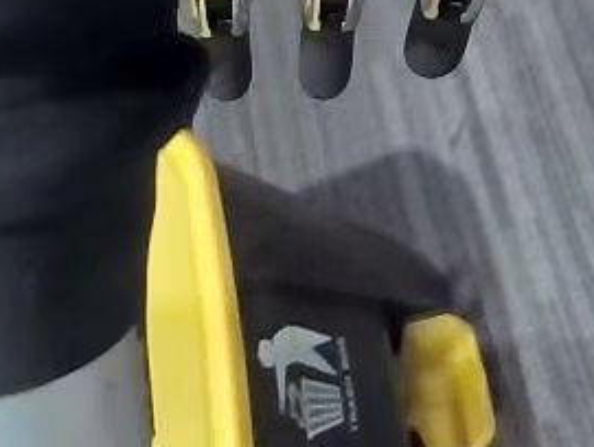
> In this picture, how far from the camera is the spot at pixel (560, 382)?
around 60.3 centimetres
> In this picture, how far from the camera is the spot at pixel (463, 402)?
around 59.5 centimetres
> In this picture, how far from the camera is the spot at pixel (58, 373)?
around 6.1 centimetres
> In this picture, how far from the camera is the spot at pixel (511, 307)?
around 63.9 centimetres
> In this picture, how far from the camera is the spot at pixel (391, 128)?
around 75.1 centimetres
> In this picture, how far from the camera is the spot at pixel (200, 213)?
around 33.9 centimetres
